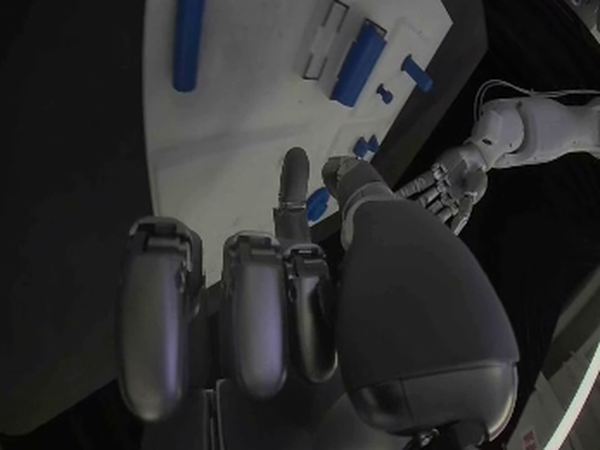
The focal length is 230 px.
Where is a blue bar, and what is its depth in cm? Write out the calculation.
Position in the image: (367, 47)
Opposite edges: (340, 103), (378, 27)
Apparent size = sqrt((378 - 340)^2 + (103 - 27)^2) = 85 px
Physical size: about 6.7 cm
Depth = focal length * physical size / apparent size = 230 * 6.7 / 85 = 18.1 cm
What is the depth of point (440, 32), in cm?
30.4
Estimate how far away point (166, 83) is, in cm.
10.8
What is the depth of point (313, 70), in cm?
18.5
